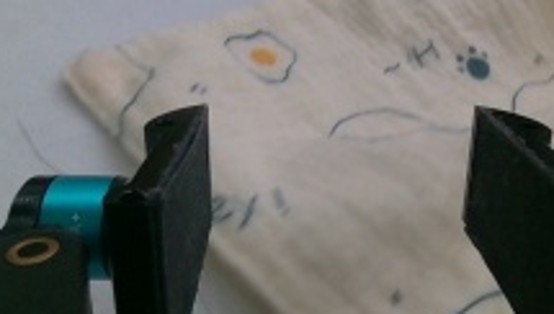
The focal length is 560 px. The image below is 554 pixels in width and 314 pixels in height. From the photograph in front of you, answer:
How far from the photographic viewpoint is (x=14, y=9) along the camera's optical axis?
208mm

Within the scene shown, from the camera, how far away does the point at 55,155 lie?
0.551ft

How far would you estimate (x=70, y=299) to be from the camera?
5.8 cm

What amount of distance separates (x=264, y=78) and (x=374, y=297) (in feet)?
0.286

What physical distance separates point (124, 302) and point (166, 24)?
16.3 centimetres

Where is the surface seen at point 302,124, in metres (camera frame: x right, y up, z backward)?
(0.009, 0.011, -0.188)

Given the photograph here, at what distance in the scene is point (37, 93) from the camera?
18.3cm

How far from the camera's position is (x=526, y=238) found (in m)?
0.085

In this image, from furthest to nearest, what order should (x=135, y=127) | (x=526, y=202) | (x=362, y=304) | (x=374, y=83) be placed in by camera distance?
(x=374, y=83), (x=135, y=127), (x=362, y=304), (x=526, y=202)

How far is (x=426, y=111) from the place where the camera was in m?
0.204

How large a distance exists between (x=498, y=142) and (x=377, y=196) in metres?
0.072

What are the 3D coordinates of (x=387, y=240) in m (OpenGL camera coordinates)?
(0.031, -0.023, -0.158)

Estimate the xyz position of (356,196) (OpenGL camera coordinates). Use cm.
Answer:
(2.3, -1.1, -16.3)

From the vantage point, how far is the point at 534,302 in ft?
0.269

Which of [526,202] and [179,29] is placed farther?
[179,29]

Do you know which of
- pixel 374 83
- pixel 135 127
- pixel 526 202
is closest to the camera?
pixel 526 202

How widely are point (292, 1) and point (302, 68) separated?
1.54 inches

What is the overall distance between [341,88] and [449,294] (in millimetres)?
84

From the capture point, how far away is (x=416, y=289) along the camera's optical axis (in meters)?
0.153

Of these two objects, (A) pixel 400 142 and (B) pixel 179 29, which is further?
(B) pixel 179 29

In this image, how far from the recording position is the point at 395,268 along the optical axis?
155 mm

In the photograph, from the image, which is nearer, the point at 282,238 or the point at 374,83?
the point at 282,238

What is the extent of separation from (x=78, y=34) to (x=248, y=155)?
8.6 cm
